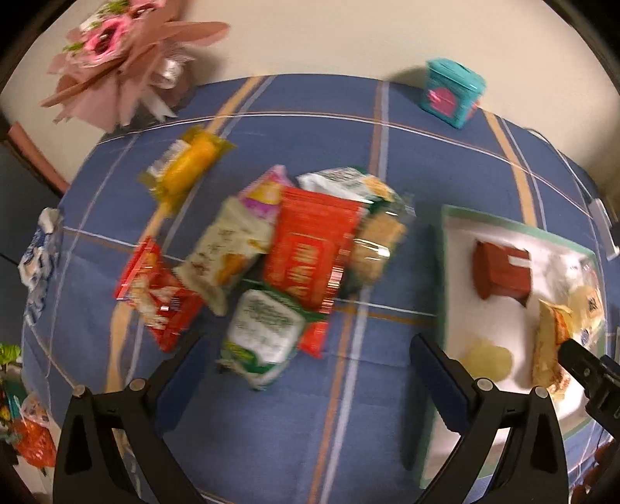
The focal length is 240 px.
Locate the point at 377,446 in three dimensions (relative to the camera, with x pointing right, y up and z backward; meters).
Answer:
(0.053, -0.139, -0.139)

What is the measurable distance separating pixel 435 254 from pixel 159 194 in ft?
0.938

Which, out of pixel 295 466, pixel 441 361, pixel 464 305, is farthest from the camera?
pixel 464 305

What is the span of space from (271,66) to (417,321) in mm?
460

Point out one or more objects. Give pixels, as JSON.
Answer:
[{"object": "pink paper bouquet", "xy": [120, 50]}]

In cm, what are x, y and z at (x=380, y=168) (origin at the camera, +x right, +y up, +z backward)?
(7.4, 10.2, -22.5)

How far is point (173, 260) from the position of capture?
0.683 ft

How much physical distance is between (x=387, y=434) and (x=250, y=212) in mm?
208

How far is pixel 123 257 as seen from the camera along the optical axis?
217mm

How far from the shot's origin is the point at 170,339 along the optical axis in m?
0.168

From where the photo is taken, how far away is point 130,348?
180 mm

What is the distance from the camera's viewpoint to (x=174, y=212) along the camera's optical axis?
23.0 centimetres

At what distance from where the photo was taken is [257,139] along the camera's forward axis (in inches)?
10.08

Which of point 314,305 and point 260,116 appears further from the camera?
point 260,116

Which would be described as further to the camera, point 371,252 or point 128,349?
point 128,349

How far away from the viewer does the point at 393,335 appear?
0.562ft

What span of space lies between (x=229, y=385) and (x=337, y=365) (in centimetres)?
8.7

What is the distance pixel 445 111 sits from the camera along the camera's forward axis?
242 mm
